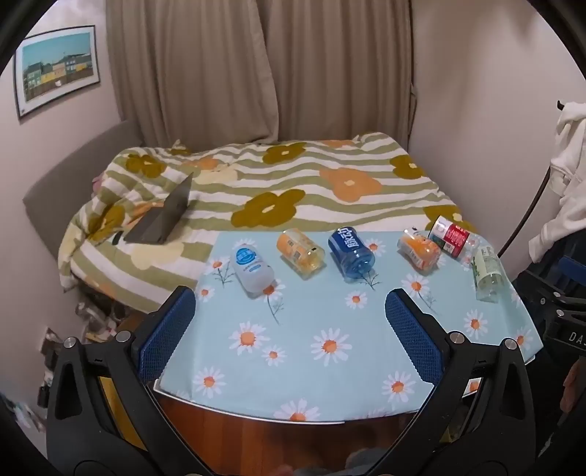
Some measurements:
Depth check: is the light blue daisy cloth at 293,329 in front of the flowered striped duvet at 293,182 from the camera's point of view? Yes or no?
yes
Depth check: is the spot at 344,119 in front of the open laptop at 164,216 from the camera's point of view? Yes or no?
no
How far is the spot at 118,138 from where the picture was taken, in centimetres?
119.9 cm
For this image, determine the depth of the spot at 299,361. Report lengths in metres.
0.299 m
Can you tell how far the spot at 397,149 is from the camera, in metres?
1.230 m
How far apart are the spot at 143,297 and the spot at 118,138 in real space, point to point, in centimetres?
124.0 cm
